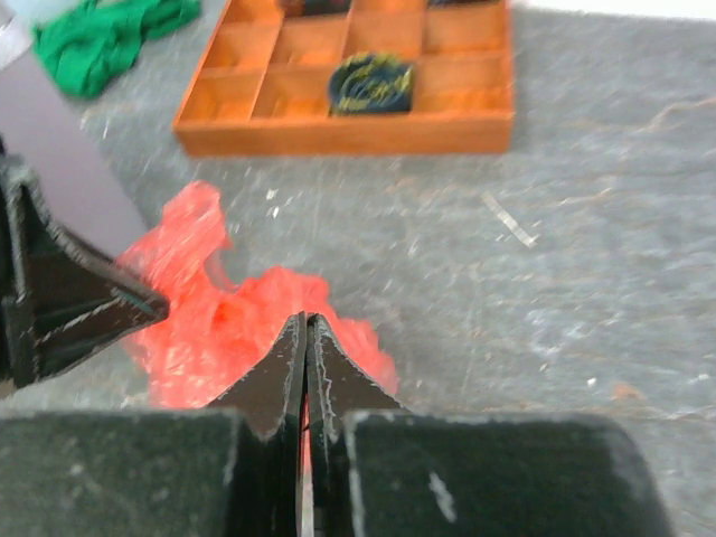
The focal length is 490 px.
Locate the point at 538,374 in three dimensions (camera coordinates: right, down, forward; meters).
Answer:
(0.133, 0.079, 0.373)

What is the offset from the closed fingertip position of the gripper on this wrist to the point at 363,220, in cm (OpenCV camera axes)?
(2.0, -6.3, 31.6)

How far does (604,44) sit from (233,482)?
0.64 metres

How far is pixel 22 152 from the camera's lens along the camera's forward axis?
311mm

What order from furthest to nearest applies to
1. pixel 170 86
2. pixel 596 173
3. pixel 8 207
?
pixel 170 86
pixel 596 173
pixel 8 207

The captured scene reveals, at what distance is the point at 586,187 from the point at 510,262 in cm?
10.6

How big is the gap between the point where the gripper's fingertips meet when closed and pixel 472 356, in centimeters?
26.3

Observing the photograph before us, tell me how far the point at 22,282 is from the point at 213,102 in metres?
0.44

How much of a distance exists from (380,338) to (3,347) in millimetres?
273

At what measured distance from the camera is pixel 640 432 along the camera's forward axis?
1.135ft

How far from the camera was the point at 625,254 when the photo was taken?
416 mm

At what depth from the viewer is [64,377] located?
0.41m

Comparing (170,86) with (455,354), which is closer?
(455,354)

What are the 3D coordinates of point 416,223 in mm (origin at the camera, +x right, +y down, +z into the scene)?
(53, -42, 456)

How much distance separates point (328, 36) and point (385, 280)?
1.080ft

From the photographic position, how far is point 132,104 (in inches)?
23.92

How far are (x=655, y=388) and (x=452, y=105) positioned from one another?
323 mm

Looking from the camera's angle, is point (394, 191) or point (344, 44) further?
point (344, 44)

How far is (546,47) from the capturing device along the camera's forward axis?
55.7 centimetres

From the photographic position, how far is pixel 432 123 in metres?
0.46

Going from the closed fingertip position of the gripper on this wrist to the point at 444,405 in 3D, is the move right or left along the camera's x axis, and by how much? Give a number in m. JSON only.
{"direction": "right", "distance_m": 0.080}

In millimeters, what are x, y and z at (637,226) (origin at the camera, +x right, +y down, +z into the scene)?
(232, -35, 427)

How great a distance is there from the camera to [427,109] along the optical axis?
52.3cm

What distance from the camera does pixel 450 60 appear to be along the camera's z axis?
1.642 feet

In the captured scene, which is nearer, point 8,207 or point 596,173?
point 8,207

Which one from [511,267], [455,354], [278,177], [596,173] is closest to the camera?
[455,354]

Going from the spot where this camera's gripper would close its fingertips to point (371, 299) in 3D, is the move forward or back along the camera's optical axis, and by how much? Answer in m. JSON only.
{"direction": "forward", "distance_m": 0.273}
